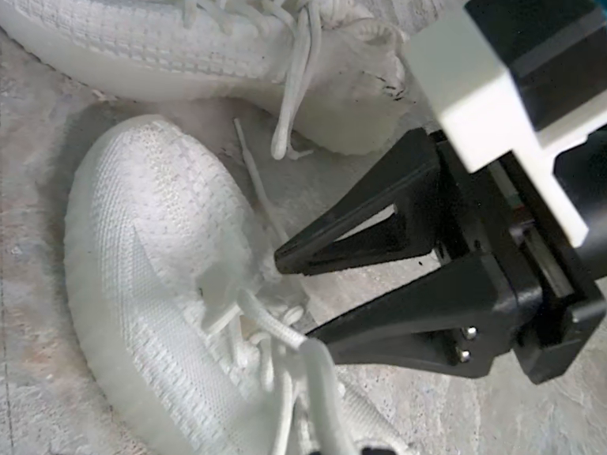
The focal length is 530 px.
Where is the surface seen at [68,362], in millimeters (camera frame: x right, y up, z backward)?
(-97, -51, -239)

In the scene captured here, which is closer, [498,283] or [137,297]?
[498,283]

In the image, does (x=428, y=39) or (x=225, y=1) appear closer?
(x=428, y=39)

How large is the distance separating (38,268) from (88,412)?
0.199ft

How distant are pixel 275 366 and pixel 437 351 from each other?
0.068 meters

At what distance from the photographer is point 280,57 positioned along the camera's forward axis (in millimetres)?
270

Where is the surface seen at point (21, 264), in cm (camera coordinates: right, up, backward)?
(-11.8, -1.3, -24.0)

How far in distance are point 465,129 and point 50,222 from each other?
0.628ft

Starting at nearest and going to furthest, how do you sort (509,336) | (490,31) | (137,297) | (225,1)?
(490,31) → (509,336) → (137,297) → (225,1)

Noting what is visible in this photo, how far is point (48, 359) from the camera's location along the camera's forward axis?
0.771 ft

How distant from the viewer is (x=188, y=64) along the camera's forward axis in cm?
26.6

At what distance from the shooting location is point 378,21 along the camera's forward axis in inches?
11.15

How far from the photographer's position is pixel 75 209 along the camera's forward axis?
0.238 meters

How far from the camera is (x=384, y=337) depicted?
0.212 m

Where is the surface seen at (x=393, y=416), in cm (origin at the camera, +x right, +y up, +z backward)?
(5.3, -9.9, -30.9)

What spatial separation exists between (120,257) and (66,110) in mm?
83

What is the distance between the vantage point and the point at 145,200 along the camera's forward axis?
0.243 metres

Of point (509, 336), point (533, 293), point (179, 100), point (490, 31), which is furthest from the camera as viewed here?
point (179, 100)

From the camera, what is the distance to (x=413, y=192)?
0.222 m

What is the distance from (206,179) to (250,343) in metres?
0.077

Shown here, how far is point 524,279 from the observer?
18.4 cm

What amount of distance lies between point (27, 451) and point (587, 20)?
0.240 m

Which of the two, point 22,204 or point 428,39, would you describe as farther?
point 22,204
